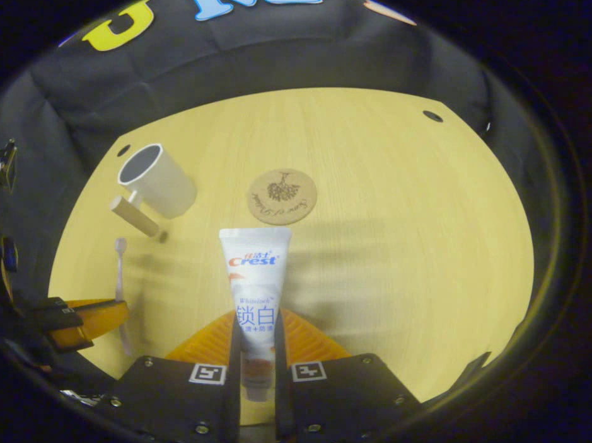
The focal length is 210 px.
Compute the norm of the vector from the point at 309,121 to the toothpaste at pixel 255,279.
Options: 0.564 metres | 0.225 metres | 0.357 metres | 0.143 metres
0.357 metres

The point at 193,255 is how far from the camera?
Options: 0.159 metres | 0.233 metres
0.233 metres

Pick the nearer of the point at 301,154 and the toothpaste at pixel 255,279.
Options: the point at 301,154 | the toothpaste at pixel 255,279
the toothpaste at pixel 255,279

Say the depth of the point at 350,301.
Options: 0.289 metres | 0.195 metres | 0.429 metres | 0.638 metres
0.195 metres

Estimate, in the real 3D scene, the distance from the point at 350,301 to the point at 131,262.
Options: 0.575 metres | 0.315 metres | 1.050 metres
0.315 metres

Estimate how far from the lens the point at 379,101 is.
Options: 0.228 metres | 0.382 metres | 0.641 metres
0.382 metres

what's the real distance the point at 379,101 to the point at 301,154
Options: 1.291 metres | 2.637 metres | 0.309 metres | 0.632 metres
0.309 metres

